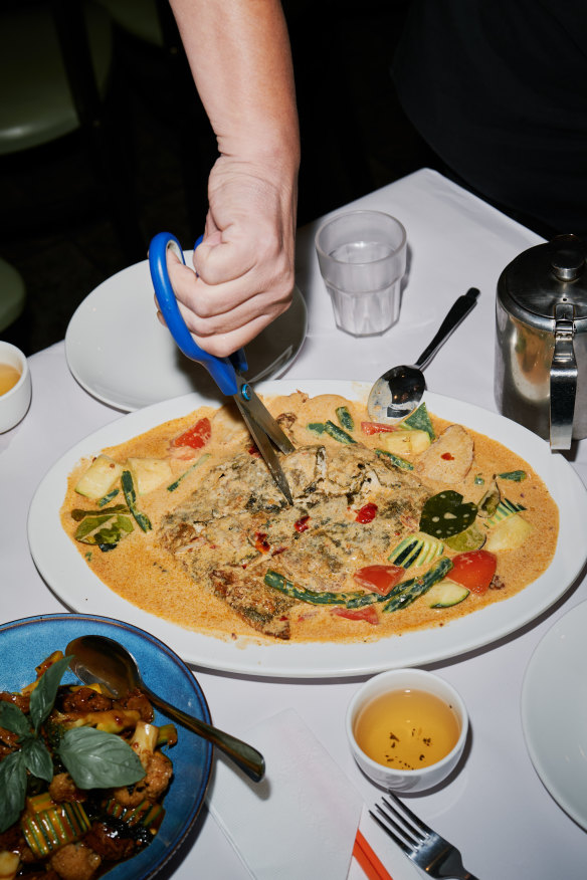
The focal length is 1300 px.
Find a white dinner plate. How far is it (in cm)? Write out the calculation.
Position in the image: (150, 350)
Opposite edges: (65, 344), (301, 346)
Span in pixels = √((301 − 65)² + (346 − 344)²) = 236 px
Physical span ≈ 19.3 cm
Distance from the camera = focal length × physical span ÷ span in pixels = 1300 × 19.3 ÷ 236 = 106.3 cm
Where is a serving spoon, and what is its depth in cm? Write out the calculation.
Position in the image: (128, 678)
Opposite edges: (69, 642), (264, 771)
Span in pixels = √((264 − 69)² + (771 − 642)²) = 234 px
Physical span ≈ 14.5 cm
Distance from the camera = focal length × physical span ÷ span in pixels = 1300 × 14.5 ÷ 234 = 80.6 cm
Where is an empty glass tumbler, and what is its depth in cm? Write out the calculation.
Position in the image: (363, 269)
Opposite edges: (359, 210), (368, 335)
Span in pixels = √((368 − 359)² + (335 − 210)²) = 125 px
Physical span ≈ 10.3 cm
Distance from the camera = focal length × physical span ÷ span in pixels = 1300 × 10.3 ÷ 125 = 107.1 cm
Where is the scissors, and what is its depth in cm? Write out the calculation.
Position in the image: (219, 365)
Opposite edges: (149, 248), (291, 503)
Span in pixels = √((291 − 149)² + (503 − 248)²) = 292 px
Physical span ≈ 20.8 cm
Distance from the camera = focal length × physical span ÷ span in pixels = 1300 × 20.8 ÷ 292 = 92.6 cm
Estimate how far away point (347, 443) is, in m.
0.960
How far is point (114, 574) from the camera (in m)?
0.892
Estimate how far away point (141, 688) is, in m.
0.799
